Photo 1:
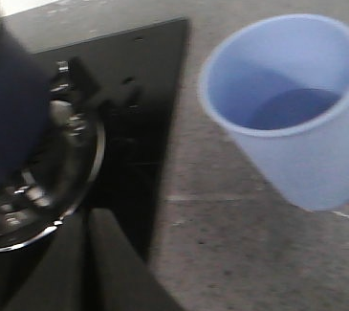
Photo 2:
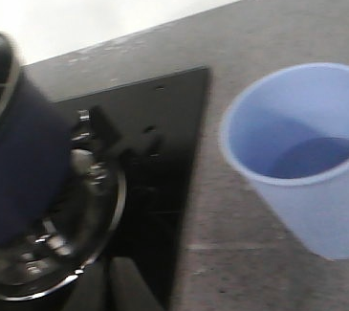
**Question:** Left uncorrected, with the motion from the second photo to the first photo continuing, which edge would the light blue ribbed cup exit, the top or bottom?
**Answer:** top

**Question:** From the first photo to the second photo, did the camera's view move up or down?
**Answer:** up

